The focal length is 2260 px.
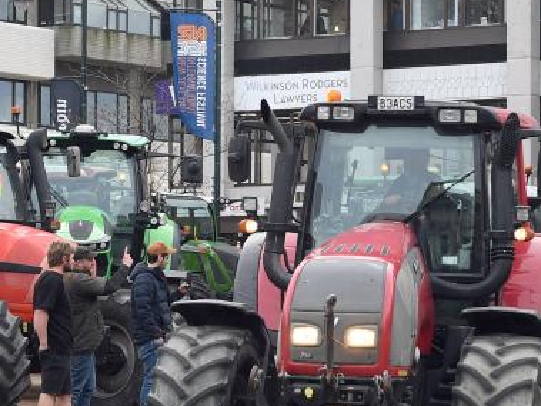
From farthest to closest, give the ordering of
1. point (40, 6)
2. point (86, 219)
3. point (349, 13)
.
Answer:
1. point (40, 6)
2. point (349, 13)
3. point (86, 219)

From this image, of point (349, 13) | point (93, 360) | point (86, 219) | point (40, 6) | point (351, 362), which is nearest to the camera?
point (351, 362)

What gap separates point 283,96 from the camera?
199 feet

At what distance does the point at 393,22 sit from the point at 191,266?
2920cm

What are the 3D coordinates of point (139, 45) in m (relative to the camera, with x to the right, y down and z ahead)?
(-4.32, -5.19, 74.83)

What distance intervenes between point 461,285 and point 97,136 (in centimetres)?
1165

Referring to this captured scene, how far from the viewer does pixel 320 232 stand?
14.8 m

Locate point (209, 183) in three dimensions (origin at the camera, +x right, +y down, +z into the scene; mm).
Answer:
(-1653, -518, 61158)

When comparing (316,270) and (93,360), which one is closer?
(316,270)

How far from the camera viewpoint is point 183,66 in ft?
160

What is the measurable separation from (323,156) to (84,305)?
15.0 feet

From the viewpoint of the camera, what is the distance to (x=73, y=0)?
71549mm

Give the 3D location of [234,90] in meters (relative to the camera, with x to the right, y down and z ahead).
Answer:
(-0.96, -3.03, 61.37)

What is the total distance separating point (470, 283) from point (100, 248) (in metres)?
10.6

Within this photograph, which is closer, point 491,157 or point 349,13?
point 491,157

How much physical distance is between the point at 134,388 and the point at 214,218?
14.6 meters

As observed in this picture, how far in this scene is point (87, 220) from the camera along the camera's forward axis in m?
25.2

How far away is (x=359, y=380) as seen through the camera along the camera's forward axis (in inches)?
524

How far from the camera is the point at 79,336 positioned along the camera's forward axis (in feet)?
62.5

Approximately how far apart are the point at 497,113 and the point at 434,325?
150 centimetres

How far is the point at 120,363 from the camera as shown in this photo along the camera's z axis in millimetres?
21869

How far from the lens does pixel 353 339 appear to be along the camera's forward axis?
525 inches
